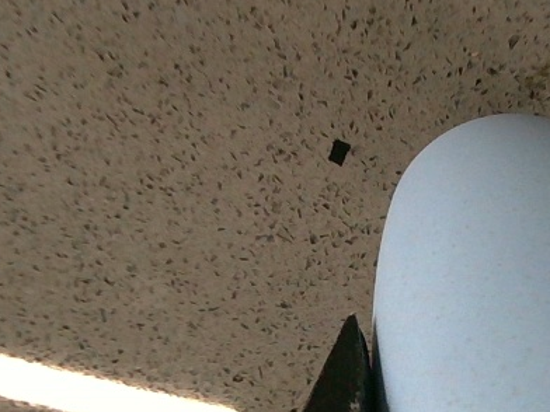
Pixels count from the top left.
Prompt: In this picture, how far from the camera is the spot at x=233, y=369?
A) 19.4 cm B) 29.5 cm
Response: A)

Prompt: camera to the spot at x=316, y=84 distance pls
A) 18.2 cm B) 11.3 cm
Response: A)

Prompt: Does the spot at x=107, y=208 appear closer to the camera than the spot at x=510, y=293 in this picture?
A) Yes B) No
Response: B)

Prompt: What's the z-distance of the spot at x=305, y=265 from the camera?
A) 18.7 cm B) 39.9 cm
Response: A)

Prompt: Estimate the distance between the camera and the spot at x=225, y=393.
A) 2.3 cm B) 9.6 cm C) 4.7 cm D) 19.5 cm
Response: D)

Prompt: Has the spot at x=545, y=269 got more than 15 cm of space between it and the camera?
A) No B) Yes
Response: A)

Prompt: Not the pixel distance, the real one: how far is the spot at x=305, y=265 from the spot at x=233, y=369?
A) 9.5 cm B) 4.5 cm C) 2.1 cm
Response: B)

